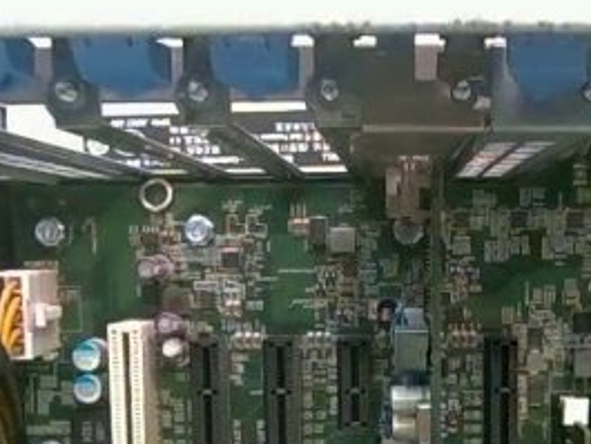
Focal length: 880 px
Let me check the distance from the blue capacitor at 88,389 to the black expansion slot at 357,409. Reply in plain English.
The distance is about 7.5 cm.
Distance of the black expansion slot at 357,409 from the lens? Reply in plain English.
Its depth is about 24.8 cm.
